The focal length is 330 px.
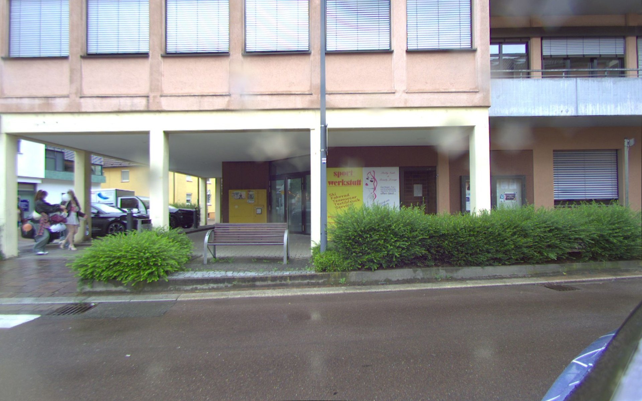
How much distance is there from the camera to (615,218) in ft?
24.2

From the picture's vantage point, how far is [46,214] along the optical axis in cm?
906

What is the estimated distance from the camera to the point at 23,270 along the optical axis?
23.2 feet

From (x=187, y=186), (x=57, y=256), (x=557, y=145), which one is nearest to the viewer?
(x=57, y=256)

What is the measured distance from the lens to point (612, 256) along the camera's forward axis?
291 inches

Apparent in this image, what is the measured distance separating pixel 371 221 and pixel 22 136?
9332 mm

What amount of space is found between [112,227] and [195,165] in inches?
191

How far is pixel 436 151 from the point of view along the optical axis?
1067 cm

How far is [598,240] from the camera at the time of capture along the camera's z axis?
722cm

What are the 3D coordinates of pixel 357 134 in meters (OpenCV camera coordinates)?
(1.12, -1.65, 9.18)

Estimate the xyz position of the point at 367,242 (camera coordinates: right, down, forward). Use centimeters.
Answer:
(98, 85, 634)

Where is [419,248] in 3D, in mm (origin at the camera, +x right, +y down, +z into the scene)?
(2007, 976, 6455)

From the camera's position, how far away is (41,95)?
8.26m

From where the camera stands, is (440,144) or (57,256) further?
(440,144)

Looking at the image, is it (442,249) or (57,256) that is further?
(57,256)

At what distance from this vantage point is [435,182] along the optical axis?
10.9m

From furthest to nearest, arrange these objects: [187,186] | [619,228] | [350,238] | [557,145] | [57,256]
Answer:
[187,186] > [557,145] > [57,256] > [619,228] > [350,238]

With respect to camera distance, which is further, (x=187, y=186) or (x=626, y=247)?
(x=187, y=186)

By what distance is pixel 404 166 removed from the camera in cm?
1080

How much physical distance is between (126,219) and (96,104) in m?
4.13

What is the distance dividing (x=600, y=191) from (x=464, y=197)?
4447mm

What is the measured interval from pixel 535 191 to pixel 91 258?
12.0 m

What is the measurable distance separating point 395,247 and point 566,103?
693 centimetres
